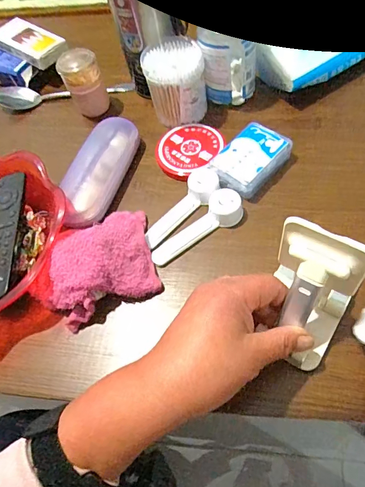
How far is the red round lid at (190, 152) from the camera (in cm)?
43.4
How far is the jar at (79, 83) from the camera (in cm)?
47.2
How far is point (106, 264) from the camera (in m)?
0.337
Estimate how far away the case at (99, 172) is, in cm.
41.6
